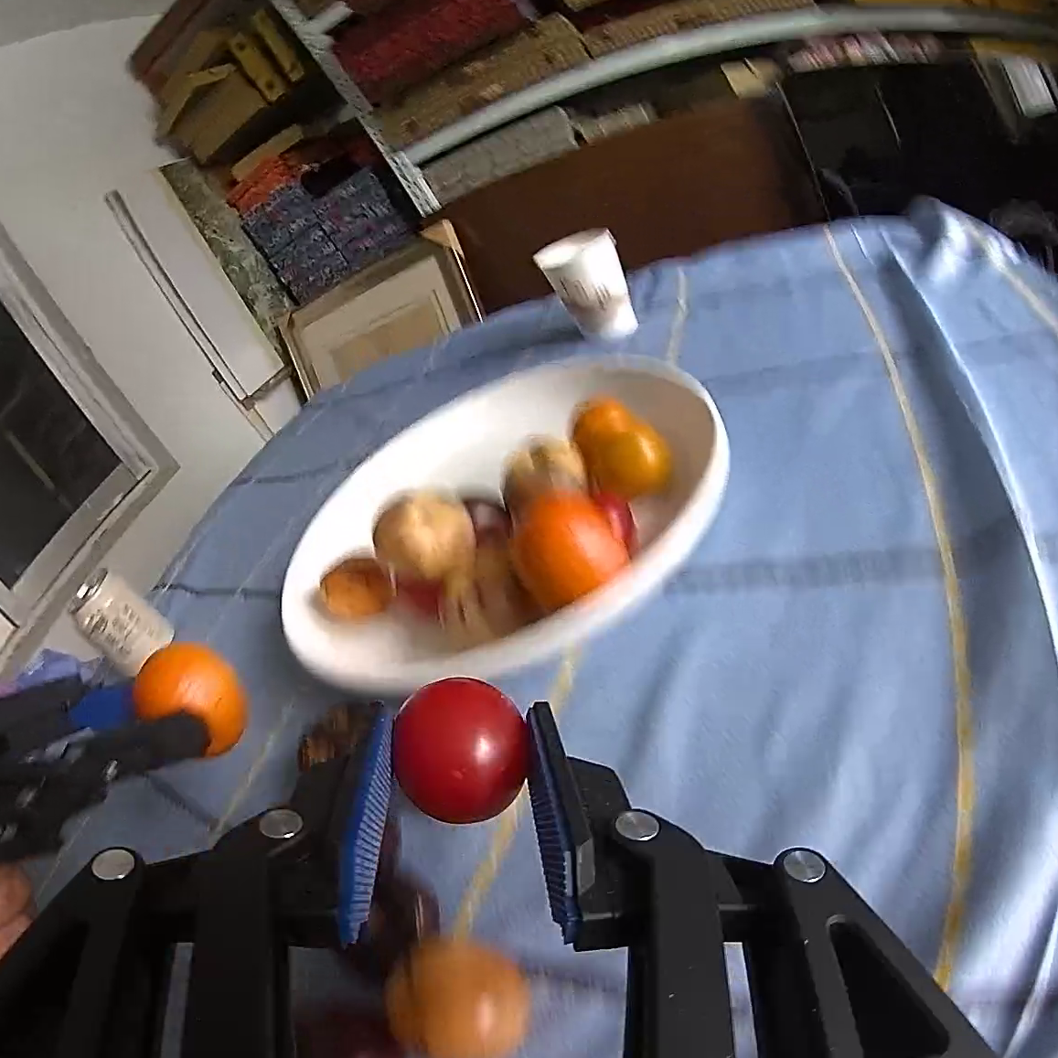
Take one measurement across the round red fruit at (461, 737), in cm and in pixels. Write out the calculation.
Physical size ~ 3.2 cm
Edges: (461, 678), (461, 824)
Apparent size = 824 - 678 = 146 px
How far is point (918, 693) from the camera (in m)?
0.138
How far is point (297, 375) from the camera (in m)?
1.699
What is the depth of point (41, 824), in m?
0.122
